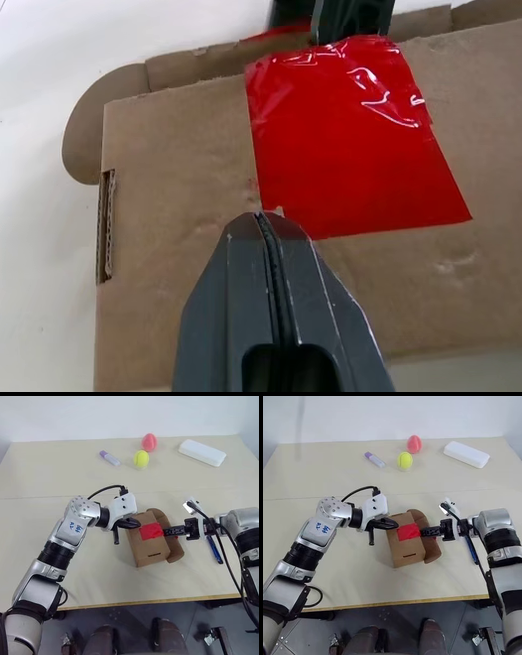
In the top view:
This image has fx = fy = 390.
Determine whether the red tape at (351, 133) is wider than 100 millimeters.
no
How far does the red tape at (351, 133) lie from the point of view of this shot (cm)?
The depth is 10.8 centimeters.
